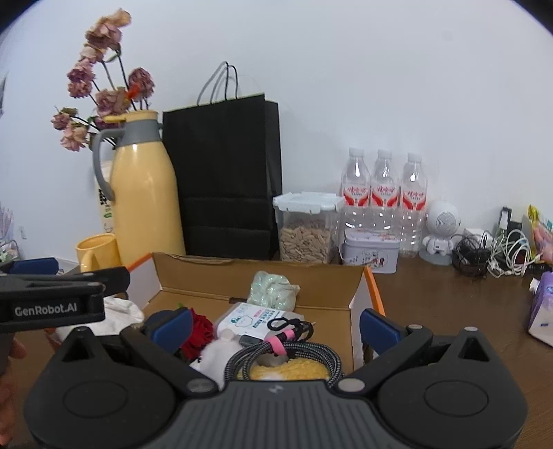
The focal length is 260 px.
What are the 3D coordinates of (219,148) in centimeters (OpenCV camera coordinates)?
(-11.6, -20.1, 47.5)

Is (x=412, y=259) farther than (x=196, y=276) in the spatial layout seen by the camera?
Yes

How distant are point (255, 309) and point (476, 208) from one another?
0.57 m

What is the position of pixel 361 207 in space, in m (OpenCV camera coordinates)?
(0.174, -0.087, 0.507)

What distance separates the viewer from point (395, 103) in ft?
1.49

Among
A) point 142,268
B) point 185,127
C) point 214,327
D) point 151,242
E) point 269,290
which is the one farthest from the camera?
point 185,127

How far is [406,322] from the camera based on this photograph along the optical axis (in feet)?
1.04

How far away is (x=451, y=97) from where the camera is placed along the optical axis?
40.9cm

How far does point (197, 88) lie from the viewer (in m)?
0.54

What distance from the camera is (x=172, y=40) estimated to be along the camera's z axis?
0.49 metres

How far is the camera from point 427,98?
428 mm

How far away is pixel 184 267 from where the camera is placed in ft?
1.24

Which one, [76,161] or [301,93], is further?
[76,161]

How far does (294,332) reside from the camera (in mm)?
224

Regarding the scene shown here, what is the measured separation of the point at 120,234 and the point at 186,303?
195mm

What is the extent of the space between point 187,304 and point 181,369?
33.2 cm

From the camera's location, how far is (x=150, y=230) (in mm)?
422

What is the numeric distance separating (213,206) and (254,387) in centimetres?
49.5

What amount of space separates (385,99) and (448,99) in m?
0.16

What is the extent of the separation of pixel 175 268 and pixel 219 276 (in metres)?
0.08

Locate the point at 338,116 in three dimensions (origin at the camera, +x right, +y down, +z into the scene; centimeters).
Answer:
(13.4, -29.0, 49.7)

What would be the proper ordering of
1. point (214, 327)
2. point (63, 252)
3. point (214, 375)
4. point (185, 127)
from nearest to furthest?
point (214, 375), point (214, 327), point (185, 127), point (63, 252)

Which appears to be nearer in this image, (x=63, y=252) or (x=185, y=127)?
(x=185, y=127)
